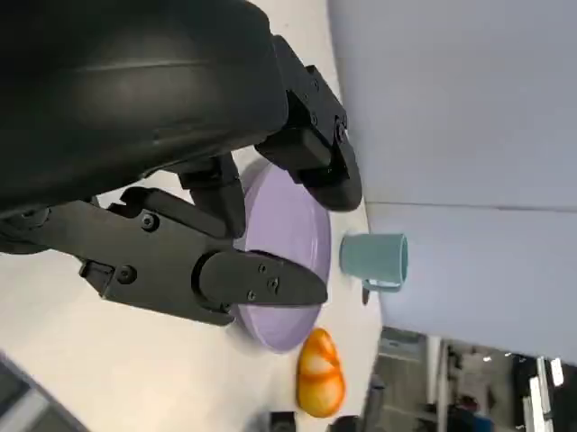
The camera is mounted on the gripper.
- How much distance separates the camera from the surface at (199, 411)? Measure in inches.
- 11 inches
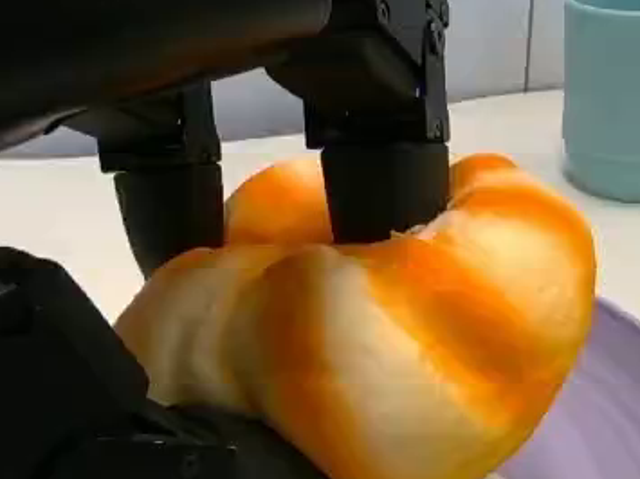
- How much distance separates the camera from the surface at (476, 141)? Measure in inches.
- 17 inches
